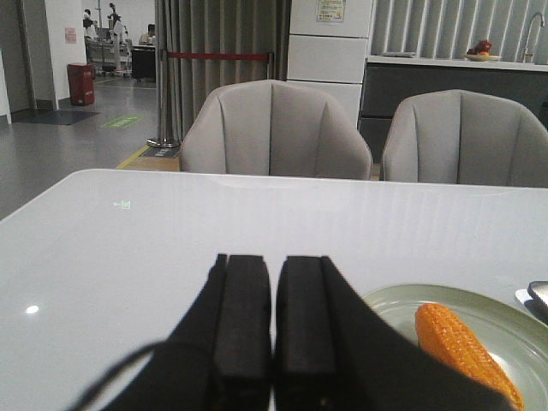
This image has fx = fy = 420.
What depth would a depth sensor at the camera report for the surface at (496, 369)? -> about 0.316 m
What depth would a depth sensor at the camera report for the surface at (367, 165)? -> about 1.063 m
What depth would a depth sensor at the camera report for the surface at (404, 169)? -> about 1.116 m
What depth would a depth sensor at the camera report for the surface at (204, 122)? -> about 1.073 m
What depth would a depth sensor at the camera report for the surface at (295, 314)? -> about 0.089 m
